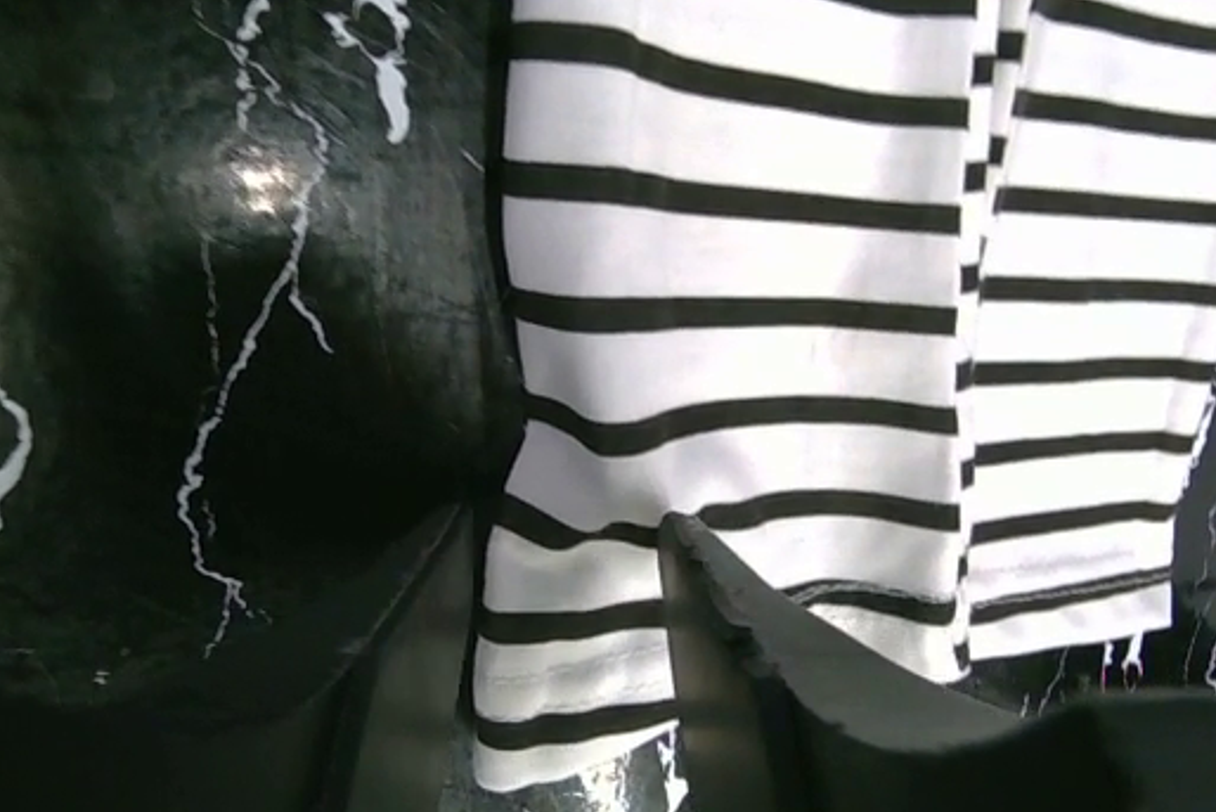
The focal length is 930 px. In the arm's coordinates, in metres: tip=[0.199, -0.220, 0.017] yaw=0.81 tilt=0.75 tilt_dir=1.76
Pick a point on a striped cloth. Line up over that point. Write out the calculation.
Striped cloth: at (890, 131)
Going straight down, the gripper lands at: (541, 523)
Offset right in the image ≈ 0.069 m
Offset up in the image ≈ 0.066 m
Image right, in the arm's axes = (cos(yaw), sin(yaw)) = (cos(0.81), sin(0.81)) = (0.689, 0.724)
Image up, in the arm's axes = (-sin(yaw), cos(yaw)) = (-0.724, 0.689)
Move = offset right × image right + offset up × image up = 0.069 × (0.689, 0.724) + 0.066 × (-0.724, 0.689) = (0.000, 0.095) m
Goal = tip + move = (0.199, -0.220) + (0.000, 0.095) = (0.199, -0.125) m
Distance to move = √(0.000² + 0.095²) = 0.095 m
Lined up before the move (within 0.02 m)? 0.095 ≥ 0.02, so no
